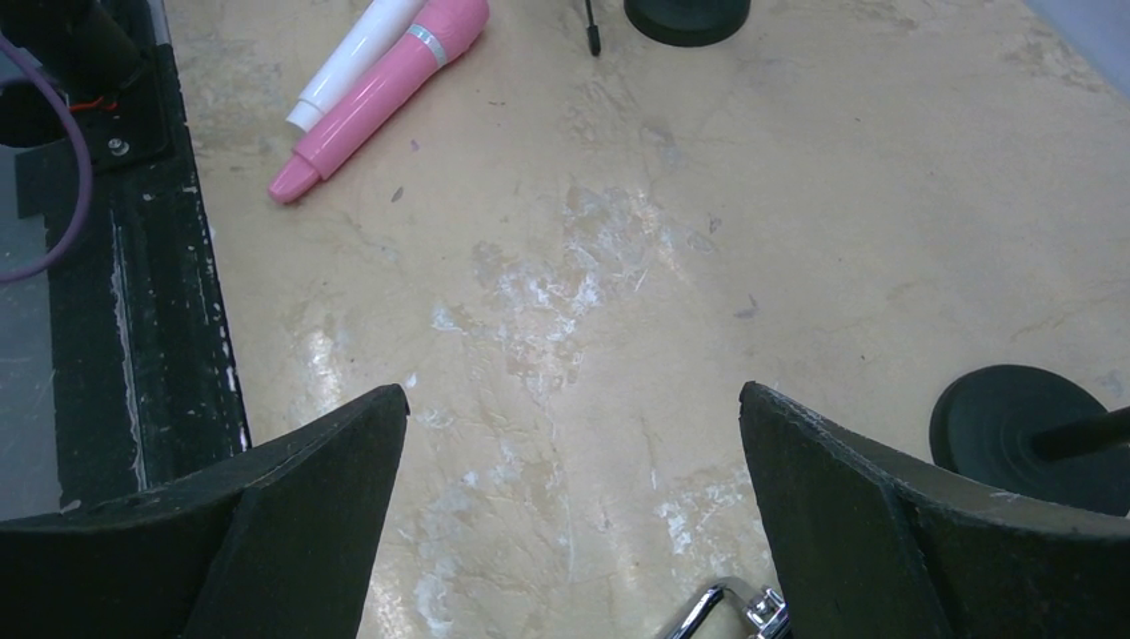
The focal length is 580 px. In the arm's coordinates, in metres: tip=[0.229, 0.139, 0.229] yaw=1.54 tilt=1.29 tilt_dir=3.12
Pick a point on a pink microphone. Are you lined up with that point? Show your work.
Pink microphone: pixel (445, 29)
Going straight down, the gripper lands at: (583, 540)
Gap right in the image ≈ -0.105 m
Gap up in the image ≈ 0.375 m
Image right, in the arm's axes = (cos(yaw), sin(yaw)) = (cos(1.54), sin(1.54)) = (0.031, 1.000)
Image up, in the arm's axes = (-sin(yaw), cos(yaw)) = (-1.000, 0.031)
Move = gap right × image right + gap up × image up = -0.105 × (0.031, 1.000) + 0.375 × (-1.000, 0.031) = (-0.378, -0.093) m
Goal = tip + move = (0.229, 0.139) + (-0.378, -0.093) = (-0.149, 0.046) m
Distance to move = √((-0.378)² + (-0.093)²) = 0.389 m
Lined up (within 0.02 m)? 0.389 ≥ 0.02, so no
